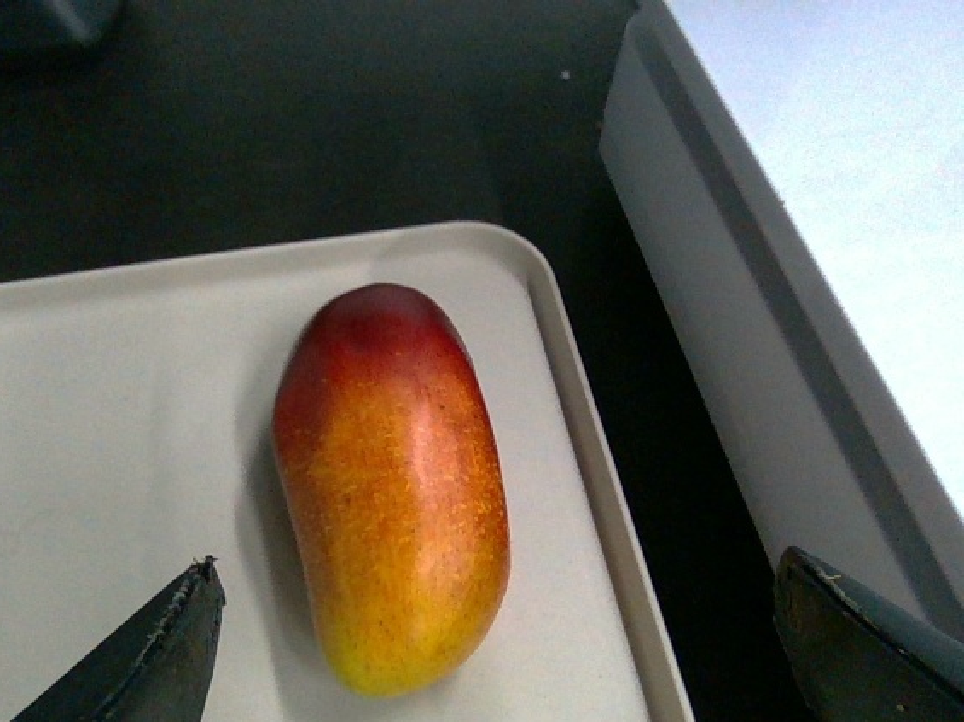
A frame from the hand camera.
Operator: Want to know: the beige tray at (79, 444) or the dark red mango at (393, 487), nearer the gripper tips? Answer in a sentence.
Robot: Of the beige tray at (79, 444) and the dark red mango at (393, 487), the one with less distance to the fingertips is the dark red mango.
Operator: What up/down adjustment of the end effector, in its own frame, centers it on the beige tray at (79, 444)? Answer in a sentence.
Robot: The gripper's vertical error to the beige tray at (79, 444), expressed in its own frame, is 0.054 m down.
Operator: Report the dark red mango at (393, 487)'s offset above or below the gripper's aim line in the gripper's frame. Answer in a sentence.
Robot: The gripper's vertical error to the dark red mango at (393, 487), expressed in its own frame, is 0.026 m down.
